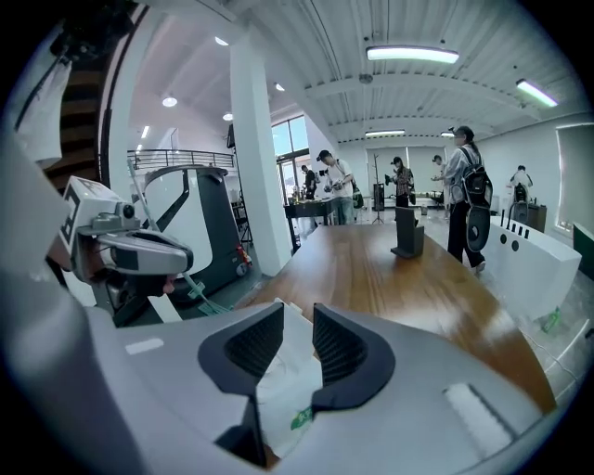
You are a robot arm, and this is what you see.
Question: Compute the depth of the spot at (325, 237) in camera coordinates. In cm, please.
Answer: 72.0

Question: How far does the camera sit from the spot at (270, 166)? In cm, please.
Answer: 101.4

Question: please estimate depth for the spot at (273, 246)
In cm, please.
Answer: 112.2

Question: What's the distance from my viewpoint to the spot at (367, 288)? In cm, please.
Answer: 31.0

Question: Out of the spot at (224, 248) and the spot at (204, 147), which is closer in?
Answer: spot at (224, 248)

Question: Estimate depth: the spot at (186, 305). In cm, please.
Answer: 85.5

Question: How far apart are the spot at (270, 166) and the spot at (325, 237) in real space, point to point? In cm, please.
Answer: 71.6

